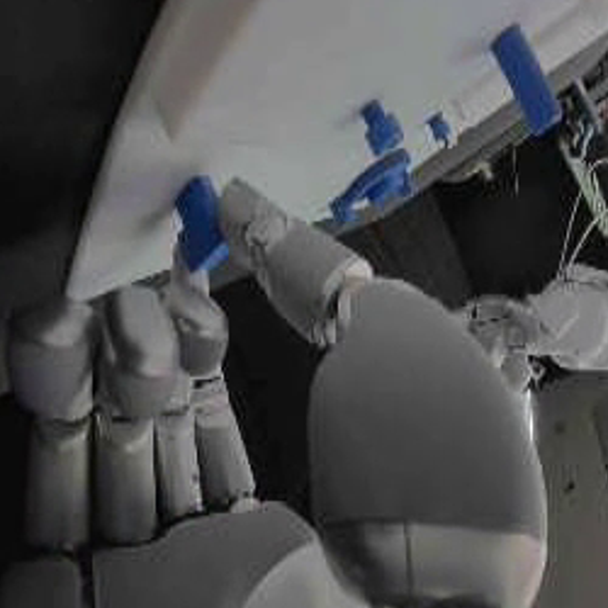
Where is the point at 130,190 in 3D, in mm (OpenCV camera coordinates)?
(-49, -27, 84)

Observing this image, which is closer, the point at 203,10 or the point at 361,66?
the point at 203,10

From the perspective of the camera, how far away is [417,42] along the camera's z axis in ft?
0.275

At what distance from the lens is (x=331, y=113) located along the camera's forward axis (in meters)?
0.102

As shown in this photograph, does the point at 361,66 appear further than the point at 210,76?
Yes

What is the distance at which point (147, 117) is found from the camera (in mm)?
64

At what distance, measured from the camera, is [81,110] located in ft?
0.199

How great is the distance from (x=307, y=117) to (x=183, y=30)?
0.051 meters

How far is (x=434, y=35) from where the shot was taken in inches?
3.33

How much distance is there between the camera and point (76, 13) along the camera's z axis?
0.041 m

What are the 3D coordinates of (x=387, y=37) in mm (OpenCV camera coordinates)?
(23, -54, 74)

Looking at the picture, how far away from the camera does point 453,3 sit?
71mm

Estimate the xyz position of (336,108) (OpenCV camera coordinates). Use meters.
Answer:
(0.011, -0.050, 0.100)

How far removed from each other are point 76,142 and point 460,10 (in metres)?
0.110

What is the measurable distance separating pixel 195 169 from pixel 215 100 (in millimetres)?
40

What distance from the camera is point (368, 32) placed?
0.068 meters

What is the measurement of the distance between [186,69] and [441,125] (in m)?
0.195

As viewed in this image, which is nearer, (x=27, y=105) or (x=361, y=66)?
(x=27, y=105)

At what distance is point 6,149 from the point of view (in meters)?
0.052

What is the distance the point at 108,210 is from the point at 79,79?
0.038 metres

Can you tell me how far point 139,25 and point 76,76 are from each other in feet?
0.053
